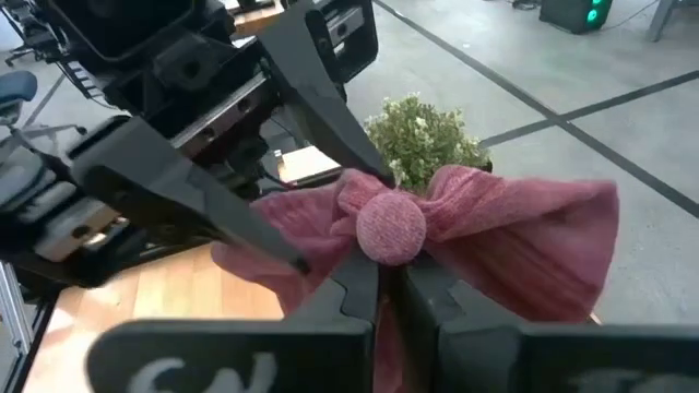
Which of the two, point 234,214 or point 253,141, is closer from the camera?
point 234,214

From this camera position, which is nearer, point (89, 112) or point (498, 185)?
point (498, 185)

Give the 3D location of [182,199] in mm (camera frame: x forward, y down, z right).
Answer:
(129, 2, -60)

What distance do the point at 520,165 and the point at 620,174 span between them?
1.449 ft

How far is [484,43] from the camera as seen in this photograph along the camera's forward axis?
2.848 m

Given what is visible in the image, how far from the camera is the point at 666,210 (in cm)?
149.7

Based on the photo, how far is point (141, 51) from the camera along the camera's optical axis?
15.4cm

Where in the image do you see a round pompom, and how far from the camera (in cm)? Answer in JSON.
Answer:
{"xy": [390, 227], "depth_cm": 8.8}

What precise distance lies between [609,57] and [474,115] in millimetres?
1138

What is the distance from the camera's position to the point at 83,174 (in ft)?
0.416

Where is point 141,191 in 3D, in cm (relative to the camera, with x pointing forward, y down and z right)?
(13.2, -0.1, -7.7)

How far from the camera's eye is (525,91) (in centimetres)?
228.0

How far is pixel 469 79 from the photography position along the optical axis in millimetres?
2486

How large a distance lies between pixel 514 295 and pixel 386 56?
3.078 m

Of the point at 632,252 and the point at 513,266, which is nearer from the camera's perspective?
the point at 513,266

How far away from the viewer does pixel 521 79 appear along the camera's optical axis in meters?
2.392

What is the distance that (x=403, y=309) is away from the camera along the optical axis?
0.271ft

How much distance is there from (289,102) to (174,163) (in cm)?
5.7
